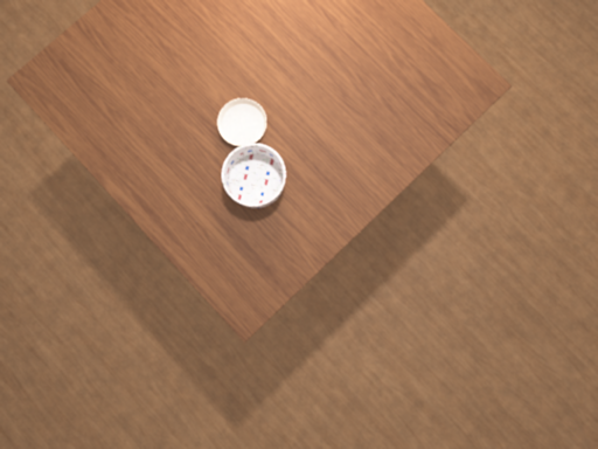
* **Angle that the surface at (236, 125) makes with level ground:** 0°
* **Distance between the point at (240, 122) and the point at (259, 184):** 198 millimeters
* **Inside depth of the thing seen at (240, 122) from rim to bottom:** 20 millimeters
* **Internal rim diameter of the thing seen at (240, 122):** 140 millimeters
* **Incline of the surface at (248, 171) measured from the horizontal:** 0°
